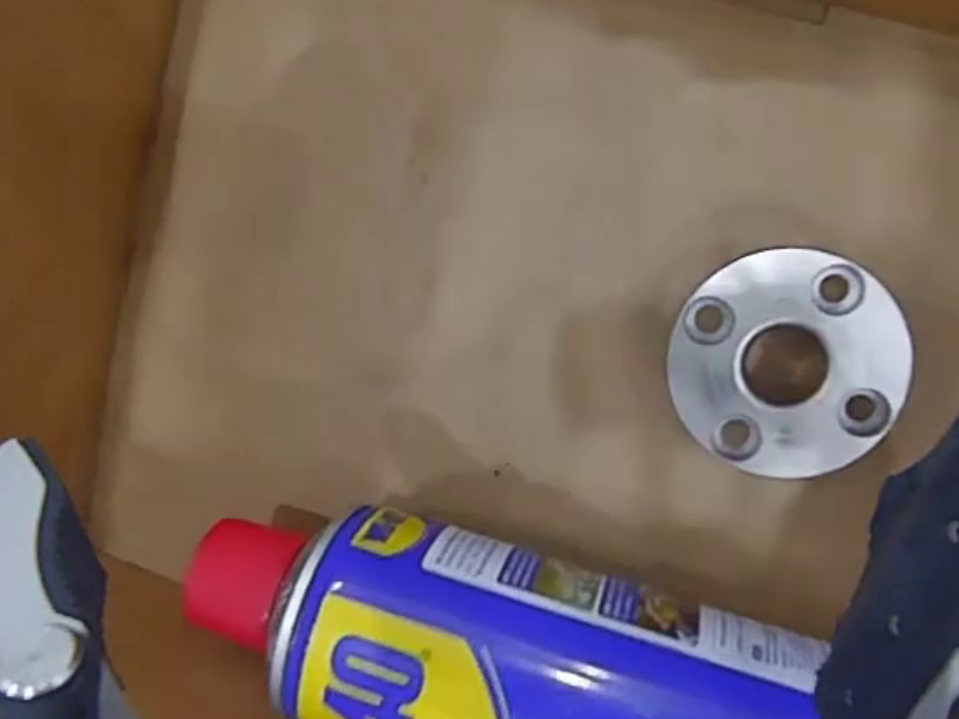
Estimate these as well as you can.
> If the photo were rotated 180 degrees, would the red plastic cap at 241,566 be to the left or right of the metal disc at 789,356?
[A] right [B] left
A
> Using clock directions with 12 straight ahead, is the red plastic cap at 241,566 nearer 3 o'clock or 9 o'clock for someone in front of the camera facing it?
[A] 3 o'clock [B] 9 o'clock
A
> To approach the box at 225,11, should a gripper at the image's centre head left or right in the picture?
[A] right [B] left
B
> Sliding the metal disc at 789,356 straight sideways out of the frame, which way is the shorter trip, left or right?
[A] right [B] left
A
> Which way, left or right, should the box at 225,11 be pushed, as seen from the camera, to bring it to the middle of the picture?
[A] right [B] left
A
